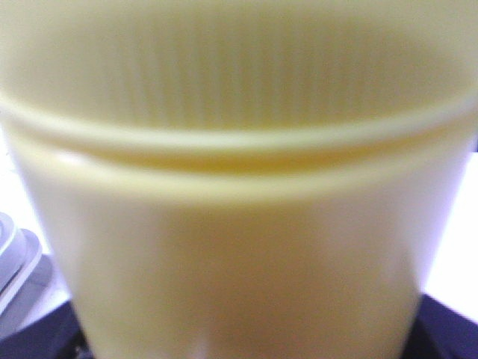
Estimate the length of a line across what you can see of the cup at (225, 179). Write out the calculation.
Actual size: about 26.4 cm
Opposite edges: (23, 179), (458, 179)
Apparent size = 458 - 23 = 435 px
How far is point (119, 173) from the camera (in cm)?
20.6
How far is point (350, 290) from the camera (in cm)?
8.4
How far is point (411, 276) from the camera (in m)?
0.16
